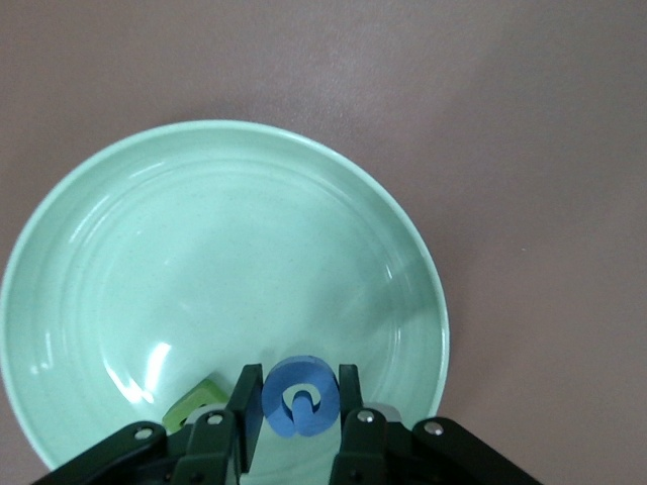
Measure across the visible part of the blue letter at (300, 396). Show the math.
Physical span ≈ 3.1 cm
Edges: (300, 356), (300, 434)
Apparent span = 434 - 356 = 78 px
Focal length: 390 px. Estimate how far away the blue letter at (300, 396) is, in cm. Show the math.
Distance = focal length × physical span / apparent span = 390 × 3.1 / 78 = 15.5 cm
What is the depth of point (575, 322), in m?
0.196
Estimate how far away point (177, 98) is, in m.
0.182
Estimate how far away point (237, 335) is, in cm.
19.4
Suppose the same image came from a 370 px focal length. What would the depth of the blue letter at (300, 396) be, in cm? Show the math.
Distance = focal length × physical span / apparent span = 370 × 3.1 / 78 = 14.7 cm
